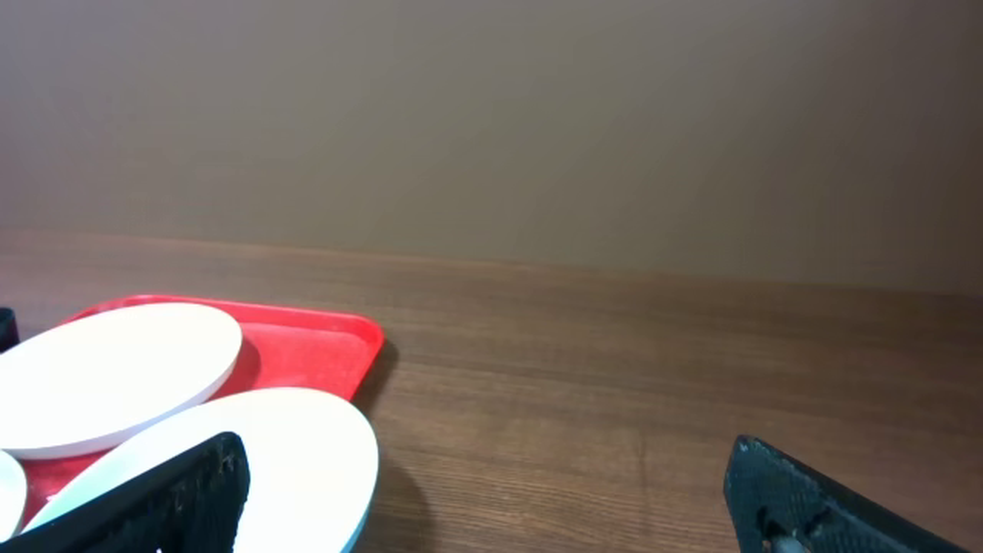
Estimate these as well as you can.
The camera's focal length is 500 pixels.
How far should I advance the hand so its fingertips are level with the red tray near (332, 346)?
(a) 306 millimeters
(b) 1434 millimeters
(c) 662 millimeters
a
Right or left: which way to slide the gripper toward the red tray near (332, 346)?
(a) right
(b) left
b
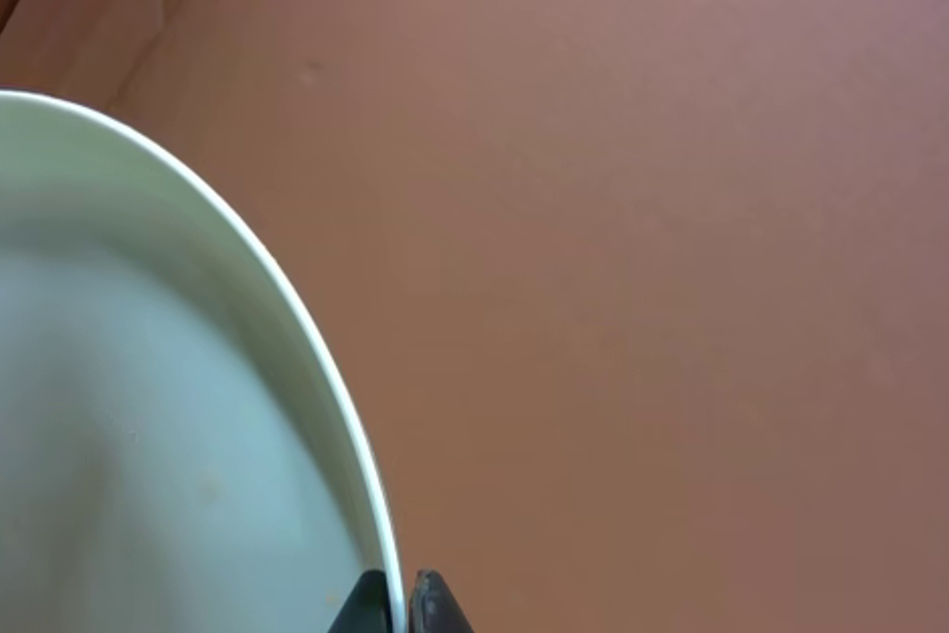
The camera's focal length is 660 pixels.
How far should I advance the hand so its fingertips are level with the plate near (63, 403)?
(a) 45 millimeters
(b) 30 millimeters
a
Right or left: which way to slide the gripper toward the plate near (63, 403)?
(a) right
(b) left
b
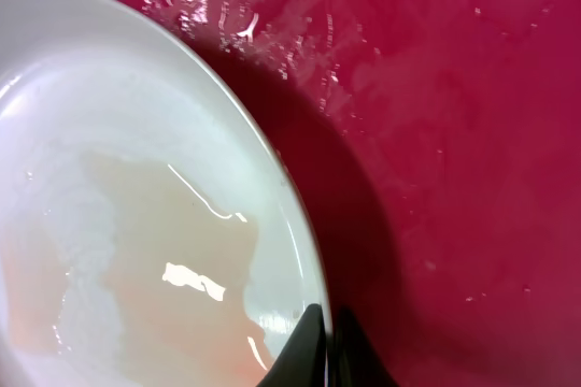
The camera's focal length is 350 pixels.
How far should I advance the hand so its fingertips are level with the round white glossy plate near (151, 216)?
26 millimeters
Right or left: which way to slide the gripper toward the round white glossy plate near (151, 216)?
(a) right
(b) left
b
